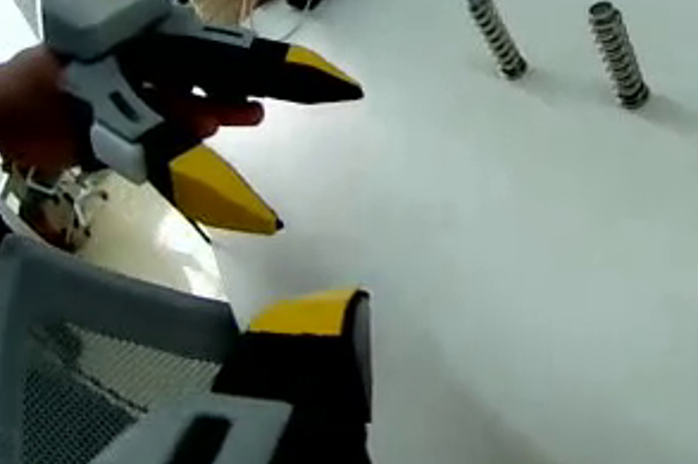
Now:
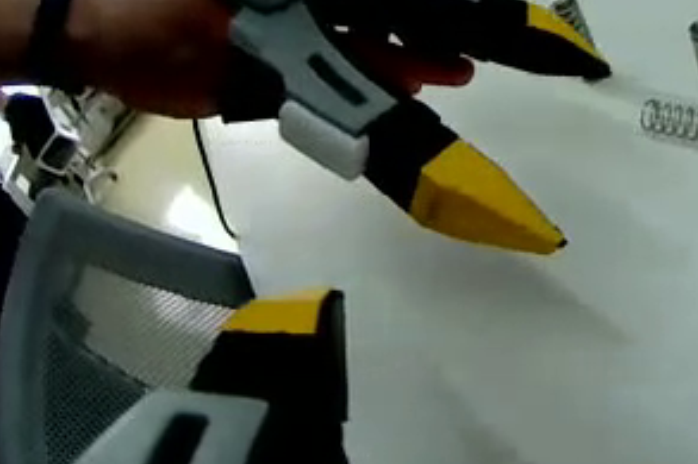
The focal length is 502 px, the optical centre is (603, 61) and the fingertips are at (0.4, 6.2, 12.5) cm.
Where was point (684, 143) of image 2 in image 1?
out of view
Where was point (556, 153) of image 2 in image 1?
[602, 190]
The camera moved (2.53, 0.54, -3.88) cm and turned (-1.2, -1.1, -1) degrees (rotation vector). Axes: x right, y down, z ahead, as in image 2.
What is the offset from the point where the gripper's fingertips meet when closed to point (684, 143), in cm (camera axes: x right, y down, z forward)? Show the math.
In image 1: out of view, so can't triangulate
Estimated depth ~ 23.5 cm
Right of the camera = (x - centre x) * depth / focal length = (684 - 603) * 23.5 / 502 = 3.8 cm
Down from the camera = (y - centre y) * depth / focal length = (143 - 61) * 23.5 / 502 = 3.8 cm
Offset = (right, down, depth) - fingertips = (3.8, 3.8, 23.5) - (0.4, 6.2, 12.5) = (3.4, -2.4, 11.0) cm
Between the fingers? no
